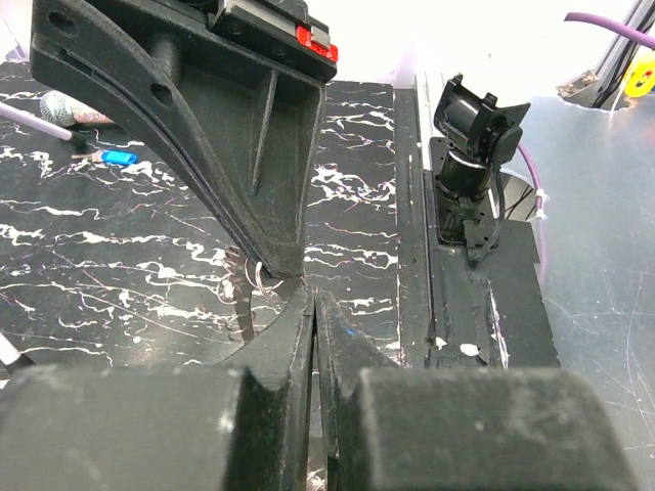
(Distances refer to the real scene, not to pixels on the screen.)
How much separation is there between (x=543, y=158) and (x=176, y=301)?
21.03 inches

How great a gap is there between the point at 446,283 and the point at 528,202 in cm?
18.1

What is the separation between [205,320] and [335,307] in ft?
1.027

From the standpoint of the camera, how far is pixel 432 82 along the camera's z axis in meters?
0.697

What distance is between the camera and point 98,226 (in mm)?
479

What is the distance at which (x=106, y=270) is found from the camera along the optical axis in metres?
0.440

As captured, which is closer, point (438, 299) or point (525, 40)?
point (438, 299)

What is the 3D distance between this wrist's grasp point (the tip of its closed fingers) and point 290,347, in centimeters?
6.0

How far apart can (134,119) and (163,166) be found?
0.430 m

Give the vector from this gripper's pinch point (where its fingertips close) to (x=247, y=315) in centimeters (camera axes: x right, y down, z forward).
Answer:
(-7.2, 5.0, 26.0)

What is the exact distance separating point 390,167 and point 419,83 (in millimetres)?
237

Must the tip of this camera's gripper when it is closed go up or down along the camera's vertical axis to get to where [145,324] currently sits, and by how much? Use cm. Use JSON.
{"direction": "down", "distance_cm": 5.8}

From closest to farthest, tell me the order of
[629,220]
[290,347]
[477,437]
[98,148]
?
1. [477,437]
2. [290,347]
3. [629,220]
4. [98,148]

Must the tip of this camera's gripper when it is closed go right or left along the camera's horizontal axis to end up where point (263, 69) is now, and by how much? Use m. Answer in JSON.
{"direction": "left", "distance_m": 0.020}

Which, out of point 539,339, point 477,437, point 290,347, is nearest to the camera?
point 477,437

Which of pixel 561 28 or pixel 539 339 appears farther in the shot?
pixel 561 28

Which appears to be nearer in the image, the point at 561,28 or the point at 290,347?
the point at 290,347

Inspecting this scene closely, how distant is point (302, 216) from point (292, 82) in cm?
5.4

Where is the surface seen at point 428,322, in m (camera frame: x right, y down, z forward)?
(0.112, 0.077, 0.415)

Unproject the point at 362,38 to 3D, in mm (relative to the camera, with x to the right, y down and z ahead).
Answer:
(71, -347, 657)

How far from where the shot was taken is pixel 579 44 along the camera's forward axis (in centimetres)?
64.4

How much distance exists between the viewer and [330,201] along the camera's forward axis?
1.681ft

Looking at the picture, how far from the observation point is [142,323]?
15.80 inches

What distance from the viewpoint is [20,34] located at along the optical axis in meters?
0.729

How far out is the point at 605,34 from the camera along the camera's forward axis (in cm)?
62.6

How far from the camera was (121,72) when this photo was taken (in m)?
0.130

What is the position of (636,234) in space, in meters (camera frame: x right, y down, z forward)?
(0.390, -0.017, 0.488)
